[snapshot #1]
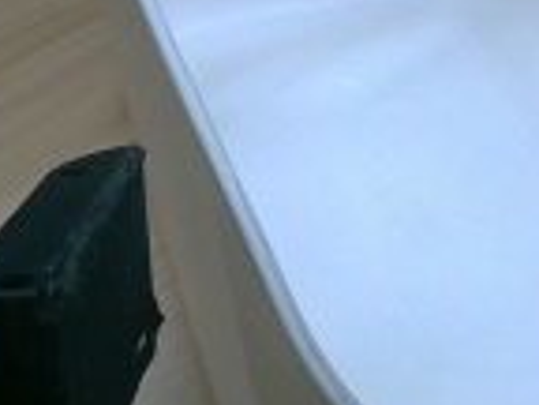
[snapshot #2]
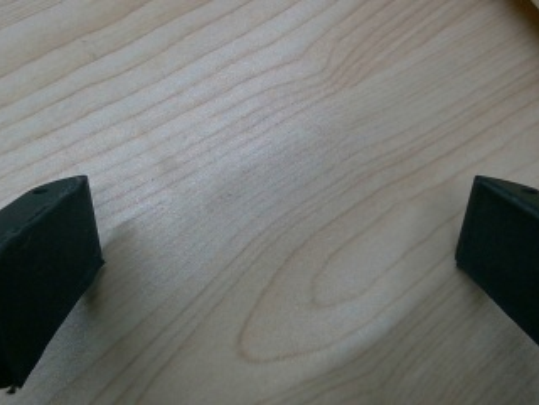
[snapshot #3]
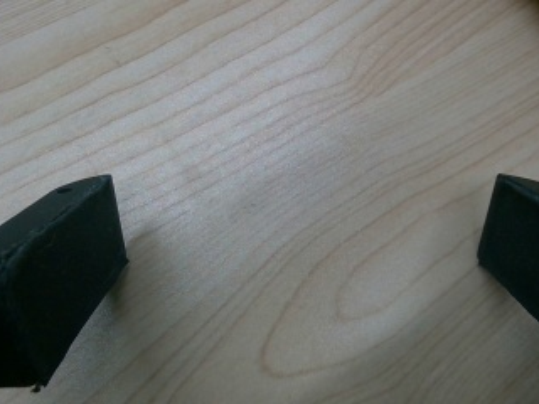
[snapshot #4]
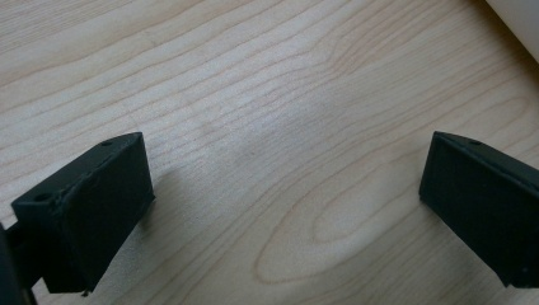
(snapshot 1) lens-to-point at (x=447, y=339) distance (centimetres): 23.6
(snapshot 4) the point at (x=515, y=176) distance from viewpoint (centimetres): 6.1
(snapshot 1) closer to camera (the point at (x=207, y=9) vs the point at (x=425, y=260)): point at (x=425, y=260)
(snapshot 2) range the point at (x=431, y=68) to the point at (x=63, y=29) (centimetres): 12.9
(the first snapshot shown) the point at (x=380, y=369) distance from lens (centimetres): 23.0
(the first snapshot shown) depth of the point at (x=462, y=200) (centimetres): 26.4
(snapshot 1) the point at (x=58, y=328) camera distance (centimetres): 7.6
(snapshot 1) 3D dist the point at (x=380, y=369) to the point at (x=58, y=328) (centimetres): 16.7
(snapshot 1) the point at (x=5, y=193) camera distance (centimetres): 27.2
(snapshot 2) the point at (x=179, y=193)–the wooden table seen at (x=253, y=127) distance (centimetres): 3.1
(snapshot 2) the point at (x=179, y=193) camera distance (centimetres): 10.5
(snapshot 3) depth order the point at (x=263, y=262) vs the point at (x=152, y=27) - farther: point at (x=152, y=27)
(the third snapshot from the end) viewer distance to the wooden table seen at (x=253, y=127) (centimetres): 11.5
